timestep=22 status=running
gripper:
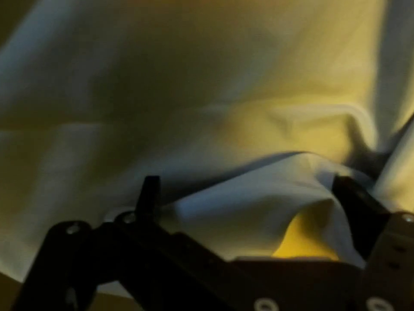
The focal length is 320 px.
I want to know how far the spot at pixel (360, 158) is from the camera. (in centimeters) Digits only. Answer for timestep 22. 16.8
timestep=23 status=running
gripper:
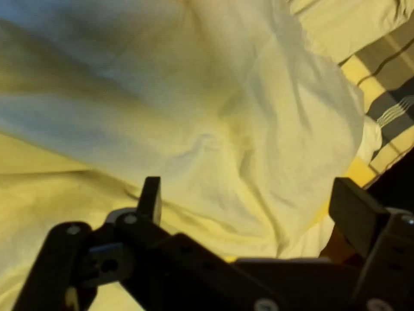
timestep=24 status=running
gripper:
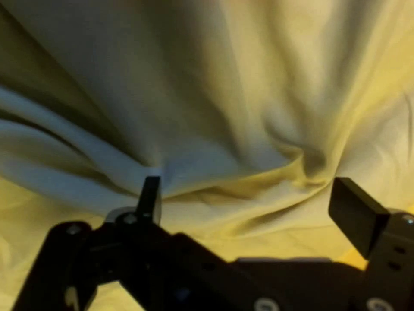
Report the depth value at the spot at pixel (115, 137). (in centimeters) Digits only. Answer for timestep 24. 17.7
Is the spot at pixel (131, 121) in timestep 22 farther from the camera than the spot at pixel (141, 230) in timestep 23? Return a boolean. true
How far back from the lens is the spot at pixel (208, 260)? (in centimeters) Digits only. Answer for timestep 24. 8.8
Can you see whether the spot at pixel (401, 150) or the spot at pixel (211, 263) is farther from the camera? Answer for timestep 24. spot at pixel (401, 150)
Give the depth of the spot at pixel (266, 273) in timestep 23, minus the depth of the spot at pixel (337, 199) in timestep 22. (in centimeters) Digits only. -6.5
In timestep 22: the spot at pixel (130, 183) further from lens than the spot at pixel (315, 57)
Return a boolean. true
